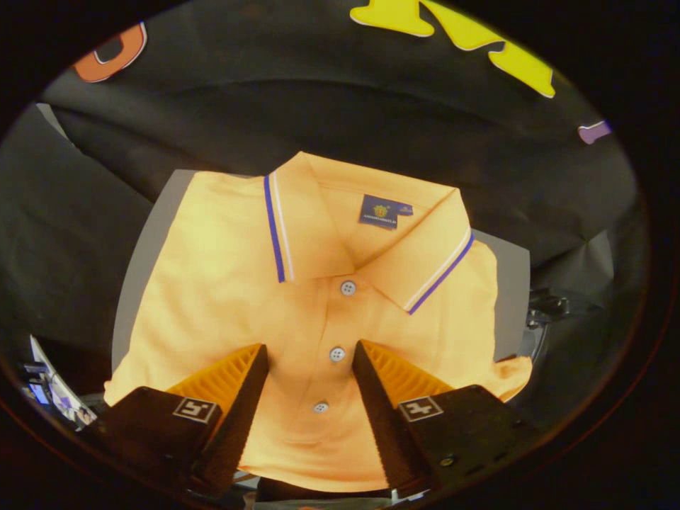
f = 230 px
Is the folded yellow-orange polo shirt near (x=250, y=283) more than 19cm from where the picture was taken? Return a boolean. false
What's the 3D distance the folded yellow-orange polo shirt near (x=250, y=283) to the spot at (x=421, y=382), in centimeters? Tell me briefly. Just about 11cm.
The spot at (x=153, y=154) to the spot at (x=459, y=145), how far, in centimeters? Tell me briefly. Approximately 87cm.
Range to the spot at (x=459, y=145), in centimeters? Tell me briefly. The spot at (x=459, y=145) sits about 43cm away.
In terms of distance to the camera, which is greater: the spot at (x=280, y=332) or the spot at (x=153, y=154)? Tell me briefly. The spot at (x=153, y=154).
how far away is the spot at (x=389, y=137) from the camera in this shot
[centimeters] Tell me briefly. Maybe 45cm.
